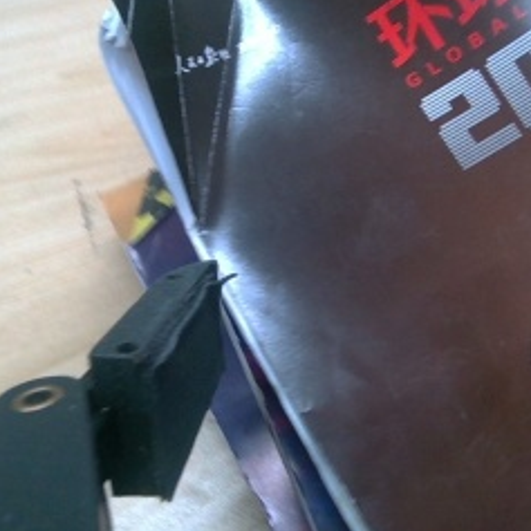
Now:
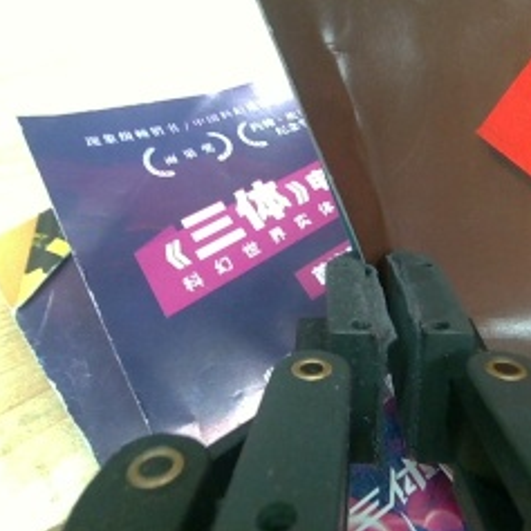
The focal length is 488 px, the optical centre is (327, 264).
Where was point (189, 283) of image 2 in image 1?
hidden
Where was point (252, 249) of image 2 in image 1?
hidden
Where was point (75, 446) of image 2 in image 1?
hidden
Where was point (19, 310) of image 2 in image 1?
[131, 248]
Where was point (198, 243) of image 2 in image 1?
hidden
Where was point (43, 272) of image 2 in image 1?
[153, 217]
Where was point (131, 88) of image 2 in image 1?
hidden
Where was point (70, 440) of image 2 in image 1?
hidden
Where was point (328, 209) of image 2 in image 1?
hidden
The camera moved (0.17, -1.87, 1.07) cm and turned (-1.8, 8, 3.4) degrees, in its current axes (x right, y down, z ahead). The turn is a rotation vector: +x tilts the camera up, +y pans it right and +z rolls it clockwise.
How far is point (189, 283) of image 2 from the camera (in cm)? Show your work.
Same point in image 1: hidden, so can't triangulate
Estimated depth ~ 13.5 cm
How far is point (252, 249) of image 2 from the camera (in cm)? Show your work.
Same point in image 1: hidden, so can't triangulate
Estimated depth ~ 14.4 cm
